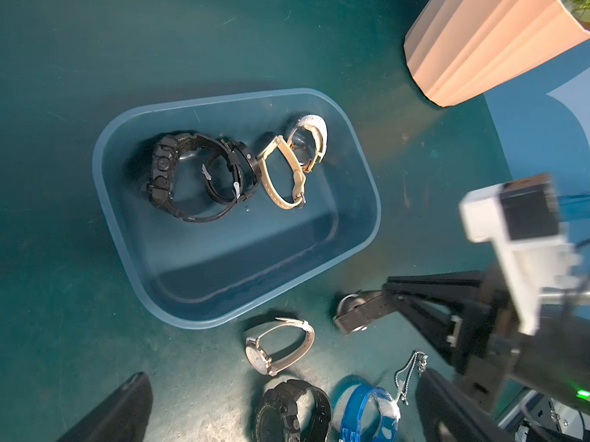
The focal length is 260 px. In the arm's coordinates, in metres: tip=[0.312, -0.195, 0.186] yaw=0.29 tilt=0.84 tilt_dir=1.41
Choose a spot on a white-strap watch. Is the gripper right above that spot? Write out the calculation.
White-strap watch: pixel (278, 347)
Spot straight below the gripper: (218, 331)
Gap right in the picture ≈ 0.075 m
Gap up in the picture ≈ -0.025 m
Picture right, in the arm's axes = (cos(yaw), sin(yaw)) = (cos(0.29), sin(0.29)) = (0.958, 0.286)
Picture up, in the arm's axes = (-sin(yaw), cos(yaw)) = (-0.286, 0.958)
Move = gap right × picture right + gap up × picture up = 0.075 × (0.958, 0.286) + (-0.025) × (-0.286, 0.958) = (0.079, -0.003) m
Target = tip + move = (0.312, -0.195) + (0.079, -0.003) = (0.391, -0.198) m
Distance to move = √(0.079² + (-0.003)²) = 0.079 m
Lined up (within 0.02 m)? 0.079 ≥ 0.02, so no
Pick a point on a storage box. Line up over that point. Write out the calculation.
Storage box: pixel (238, 255)
Spot straight below the gripper: (218, 331)
Gap right in the picture ≈ 0.028 m
Gap up in the picture ≈ 0.059 m
Picture right, in the arm's axes = (cos(yaw), sin(yaw)) = (cos(0.29), sin(0.29)) = (0.958, 0.286)
Picture up, in the arm's axes = (-sin(yaw), cos(yaw)) = (-0.286, 0.958)
Move = gap right × picture right + gap up × picture up = 0.028 × (0.958, 0.286) + 0.059 × (-0.286, 0.958) = (0.010, 0.065) m
Target = tip + move = (0.312, -0.195) + (0.010, 0.065) = (0.322, -0.130) m
Distance to move = √(0.010² + 0.065²) = 0.066 m
Already lined up (within 0.02 m)? 0.066 ≥ 0.02, so no
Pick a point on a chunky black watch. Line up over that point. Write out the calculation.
Chunky black watch: pixel (164, 173)
Spot straight below the gripper: (218, 331)
Gap right in the picture ≈ -0.048 m
Gap up in the picture ≈ 0.109 m
Picture right, in the arm's axes = (cos(yaw), sin(yaw)) = (cos(0.29), sin(0.29)) = (0.958, 0.286)
Picture up, in the arm's axes = (-sin(yaw), cos(yaw)) = (-0.286, 0.958)
Move = gap right × picture right + gap up × picture up = -0.048 × (0.958, 0.286) + 0.109 × (-0.286, 0.958) = (-0.077, 0.091) m
Target = tip + move = (0.312, -0.195) + (-0.077, 0.091) = (0.235, -0.104) m
Distance to move = √((-0.077)² + 0.091²) = 0.119 m
Already lined up (within 0.02 m)? 0.119 ≥ 0.02, so no
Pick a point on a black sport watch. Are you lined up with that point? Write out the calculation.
Black sport watch: pixel (293, 413)
Spot straight below the gripper: (218, 331)
Gap right in the picture ≈ 0.071 m
Gap up in the picture ≈ -0.066 m
Picture right, in the arm's axes = (cos(yaw), sin(yaw)) = (cos(0.29), sin(0.29)) = (0.958, 0.286)
Picture up, in the arm's axes = (-sin(yaw), cos(yaw)) = (-0.286, 0.958)
Move = gap right × picture right + gap up × picture up = 0.071 × (0.958, 0.286) + (-0.066) × (-0.286, 0.958) = (0.087, -0.043) m
Target = tip + move = (0.312, -0.195) + (0.087, -0.043) = (0.399, -0.238) m
Distance to move = √(0.087² + (-0.043)²) = 0.097 m
Lined up (within 0.02 m)? 0.097 ≥ 0.02, so no
